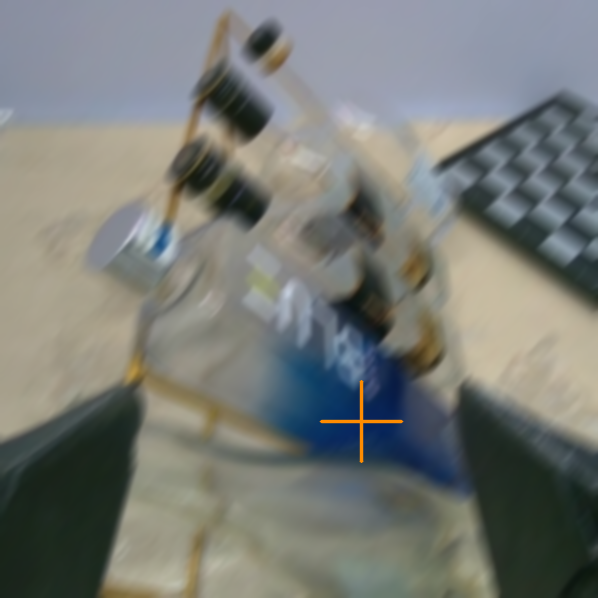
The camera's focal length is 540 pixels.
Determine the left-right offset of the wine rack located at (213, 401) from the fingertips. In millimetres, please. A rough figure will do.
left: 46

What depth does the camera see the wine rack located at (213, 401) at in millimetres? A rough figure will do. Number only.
256

